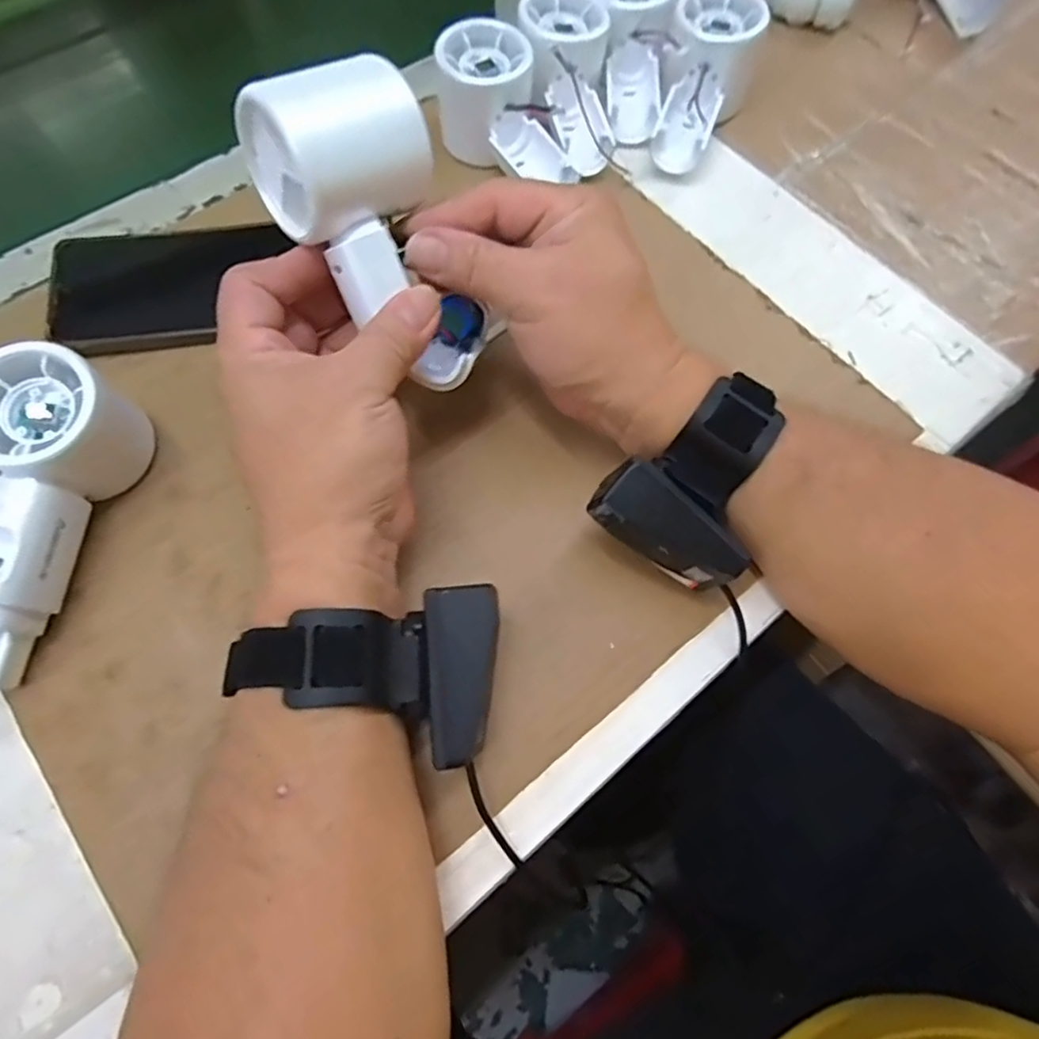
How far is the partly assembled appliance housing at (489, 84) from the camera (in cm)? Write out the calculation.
Opposite edges: (483, 17), (483, 168)
Physical size: about 9.3 cm
Apparent size = 168 - 17 = 151 px
Focal length: about 640 px
Depth = focal length * physical size / apparent size = 640 * 9.3 / 151 = 39.4 cm
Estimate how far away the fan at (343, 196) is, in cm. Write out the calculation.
Opposite edges: (335, 60), (439, 392)
Physical size: about 15.3 cm
Apparent size = sqrt((439 - 335)^2 + (392 - 60)^2) = 348 px
Depth = focal length * physical size / apparent size = 640 * 15.3 / 348 = 28.1 cm
